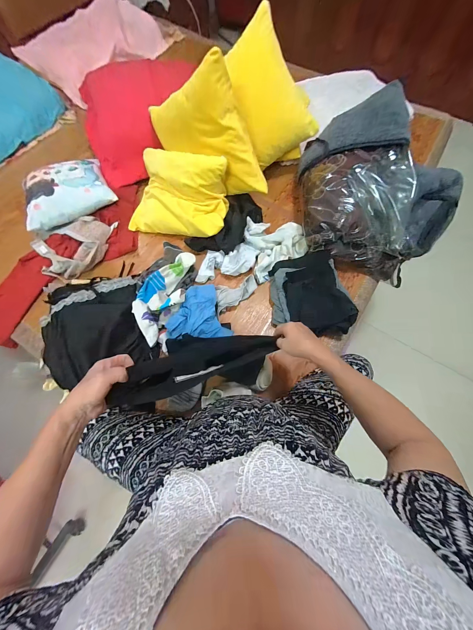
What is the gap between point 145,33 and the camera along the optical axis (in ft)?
3.738

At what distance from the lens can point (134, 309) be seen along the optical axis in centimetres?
64.8

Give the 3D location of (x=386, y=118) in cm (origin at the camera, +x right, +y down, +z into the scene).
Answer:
(40.3, -53.0, 60.3)

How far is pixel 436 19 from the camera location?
117.0cm

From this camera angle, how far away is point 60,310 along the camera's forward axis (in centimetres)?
64.4

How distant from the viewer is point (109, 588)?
0.556 ft

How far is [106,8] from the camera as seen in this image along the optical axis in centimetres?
108.0

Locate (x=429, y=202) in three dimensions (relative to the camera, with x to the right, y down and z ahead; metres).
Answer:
(0.559, -0.327, 0.647)

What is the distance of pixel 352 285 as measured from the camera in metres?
0.750

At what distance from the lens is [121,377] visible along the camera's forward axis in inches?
14.65

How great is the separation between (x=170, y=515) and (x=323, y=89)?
4.690ft

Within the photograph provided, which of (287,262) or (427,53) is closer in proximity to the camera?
(287,262)

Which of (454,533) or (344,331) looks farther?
(344,331)

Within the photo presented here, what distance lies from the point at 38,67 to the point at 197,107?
1.053m

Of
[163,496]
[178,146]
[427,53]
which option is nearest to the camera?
[163,496]

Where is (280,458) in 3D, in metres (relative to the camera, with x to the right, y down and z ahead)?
(0.049, 0.160, 0.249)

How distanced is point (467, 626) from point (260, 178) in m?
0.878

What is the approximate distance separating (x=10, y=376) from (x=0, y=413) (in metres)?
0.198

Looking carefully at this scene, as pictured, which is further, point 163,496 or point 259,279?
point 259,279

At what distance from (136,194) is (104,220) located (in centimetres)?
16.3

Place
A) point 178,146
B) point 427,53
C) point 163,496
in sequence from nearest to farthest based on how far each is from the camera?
point 163,496 → point 178,146 → point 427,53

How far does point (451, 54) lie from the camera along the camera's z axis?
121.9 cm

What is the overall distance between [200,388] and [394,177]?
0.785m
